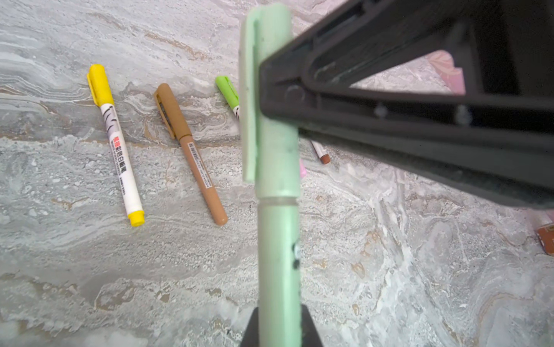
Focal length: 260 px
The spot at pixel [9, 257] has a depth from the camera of 160 mm.
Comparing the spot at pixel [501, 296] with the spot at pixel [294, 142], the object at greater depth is the spot at pixel [501, 296].
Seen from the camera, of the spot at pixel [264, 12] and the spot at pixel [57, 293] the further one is the spot at pixel [57, 293].
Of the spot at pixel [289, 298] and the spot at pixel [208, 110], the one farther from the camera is the spot at pixel [208, 110].
